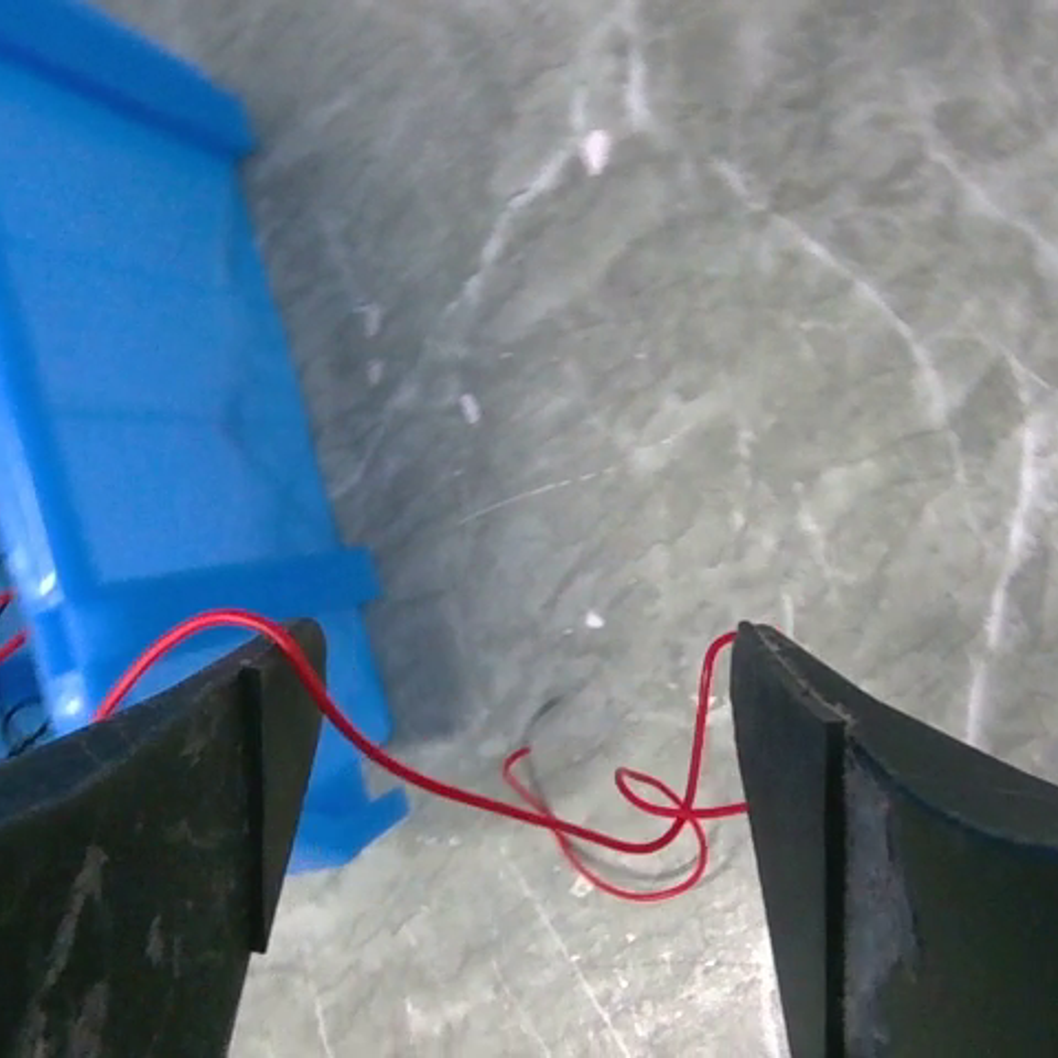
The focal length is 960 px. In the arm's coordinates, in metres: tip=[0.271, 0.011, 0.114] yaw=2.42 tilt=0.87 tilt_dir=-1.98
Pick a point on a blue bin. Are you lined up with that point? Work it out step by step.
Blue bin: pixel (5, 120)
Spot straight below the gripper: (684, 576)
Gap right in the image ≈ -0.120 m
Gap up in the image ≈ 0.099 m
Image right, in the arm's axes = (cos(yaw), sin(yaw)) = (cos(2.42), sin(2.42)) = (-0.751, 0.661)
Image up, in the arm's axes = (-sin(yaw), cos(yaw)) = (-0.661, -0.751)
Move = gap right × image right + gap up × image up = -0.120 × (-0.751, 0.661) + 0.099 × (-0.661, -0.751) = (0.025, -0.154) m
Goal = tip + move = (0.271, 0.011) + (0.025, -0.154) = (0.296, -0.143) m
Distance to move = √(0.025² + (-0.154)²) = 0.156 m
Lined up (within 0.02 m)? 0.156 ≥ 0.02, so no
